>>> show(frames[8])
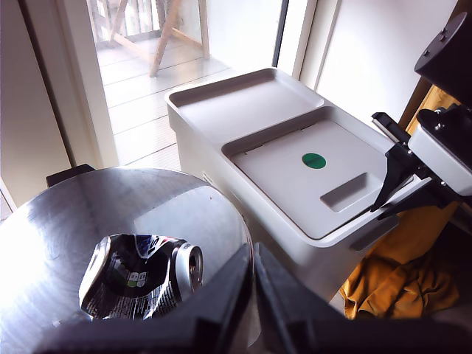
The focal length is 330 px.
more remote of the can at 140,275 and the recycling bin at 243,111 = recycling bin
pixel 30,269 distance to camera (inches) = 13.7
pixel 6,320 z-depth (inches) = 12.1
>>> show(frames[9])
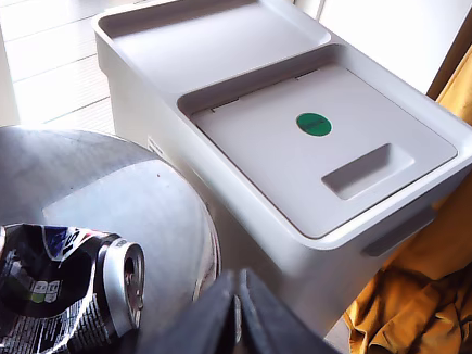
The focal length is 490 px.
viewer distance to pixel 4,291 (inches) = 11.5
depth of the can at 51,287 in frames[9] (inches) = 12.4
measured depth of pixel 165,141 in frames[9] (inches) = 19.3
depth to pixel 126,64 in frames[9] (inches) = 20.2
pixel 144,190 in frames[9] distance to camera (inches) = 16.7
